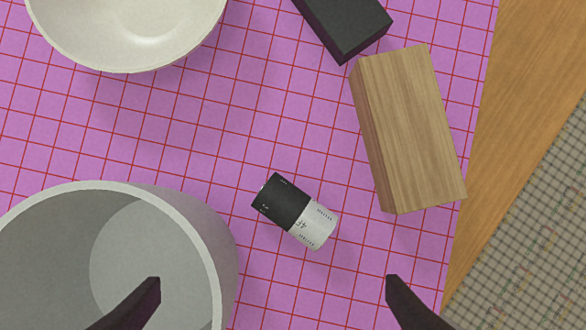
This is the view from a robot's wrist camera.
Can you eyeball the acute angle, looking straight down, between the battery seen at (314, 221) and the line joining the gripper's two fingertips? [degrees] 36
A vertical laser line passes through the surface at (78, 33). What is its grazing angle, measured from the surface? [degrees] 38
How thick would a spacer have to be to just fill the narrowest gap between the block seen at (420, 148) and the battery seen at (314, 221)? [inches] 1.5
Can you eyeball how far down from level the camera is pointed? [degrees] 86
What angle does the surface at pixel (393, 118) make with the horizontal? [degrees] 0
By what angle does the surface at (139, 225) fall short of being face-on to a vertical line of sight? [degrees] 0
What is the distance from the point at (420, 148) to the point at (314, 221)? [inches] 3.6
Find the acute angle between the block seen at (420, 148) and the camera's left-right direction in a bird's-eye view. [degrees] 77
